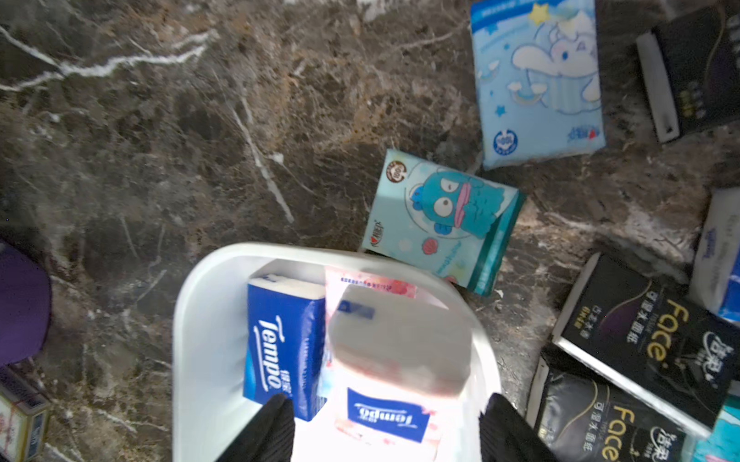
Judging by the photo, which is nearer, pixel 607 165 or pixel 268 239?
pixel 607 165

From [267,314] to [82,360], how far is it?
9.51 inches

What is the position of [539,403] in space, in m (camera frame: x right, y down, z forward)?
(0.089, 0.085, 0.159)

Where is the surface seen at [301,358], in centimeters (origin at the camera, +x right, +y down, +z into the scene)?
(-3.8, 6.7, 17.7)

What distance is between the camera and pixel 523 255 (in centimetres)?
17.1

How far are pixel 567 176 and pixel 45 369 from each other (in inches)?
18.42

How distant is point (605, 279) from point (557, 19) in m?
0.113

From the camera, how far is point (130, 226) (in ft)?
0.846

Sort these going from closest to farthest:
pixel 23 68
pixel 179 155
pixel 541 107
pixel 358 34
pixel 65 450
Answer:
pixel 541 107 < pixel 358 34 < pixel 179 155 < pixel 23 68 < pixel 65 450

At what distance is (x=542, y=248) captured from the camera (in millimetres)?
168

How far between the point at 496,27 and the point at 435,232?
3.68 inches

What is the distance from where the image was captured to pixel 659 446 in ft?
0.468

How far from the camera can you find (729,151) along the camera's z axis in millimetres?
139

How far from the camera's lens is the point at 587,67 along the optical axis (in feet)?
0.428

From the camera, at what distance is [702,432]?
12.3 centimetres

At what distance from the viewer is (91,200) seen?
26.8cm

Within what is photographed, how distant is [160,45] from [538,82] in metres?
0.255

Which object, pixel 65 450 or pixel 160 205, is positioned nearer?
pixel 160 205

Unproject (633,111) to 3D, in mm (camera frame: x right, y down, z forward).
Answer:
(132, -56, 149)

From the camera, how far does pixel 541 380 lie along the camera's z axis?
0.161 meters

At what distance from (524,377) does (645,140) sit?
0.135 metres

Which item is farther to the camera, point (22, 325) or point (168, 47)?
point (22, 325)

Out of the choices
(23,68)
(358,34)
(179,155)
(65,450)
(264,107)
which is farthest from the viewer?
(65,450)
